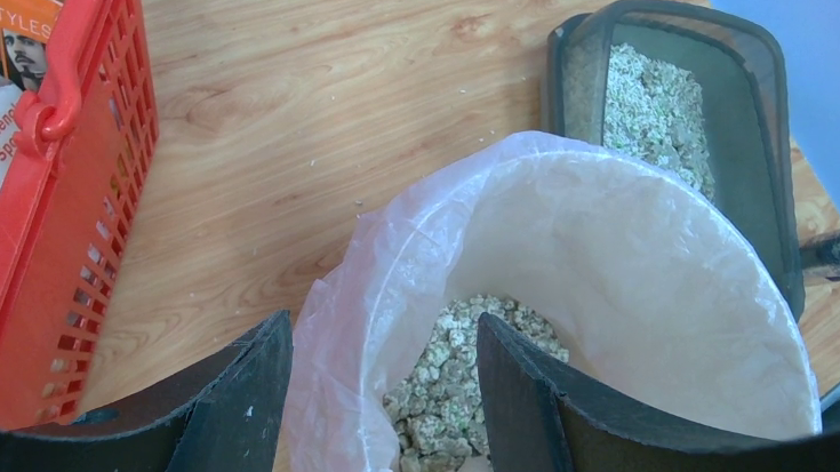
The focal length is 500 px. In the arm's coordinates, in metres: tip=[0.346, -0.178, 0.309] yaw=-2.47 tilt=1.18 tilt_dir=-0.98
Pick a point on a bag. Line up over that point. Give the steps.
Bag: at (549, 224)
Where the gripper would land: (357, 341)
Offset right in the picture ≈ 0.133 m
Offset up in the picture ≈ 0.089 m
Picture right, in the arm's axes = (cos(yaw), sin(yaw)) = (cos(-2.47), sin(-2.47)) = (-0.783, -0.622)
Picture up, in the arm's axes = (-sin(yaw), cos(yaw)) = (0.622, -0.783)
Move = offset right · picture right + offset up · picture up = 0.133 · (-0.783, -0.622) + 0.089 · (0.622, -0.783) = (-0.049, -0.152) m
Target = tip + move = (0.346, -0.178) + (-0.049, -0.152) = (0.297, -0.330) m
Length of the move = √((-0.049)² + (-0.152)²) = 0.160 m
Already lined up (within 0.02 m)? 0.160 ≥ 0.02, so no
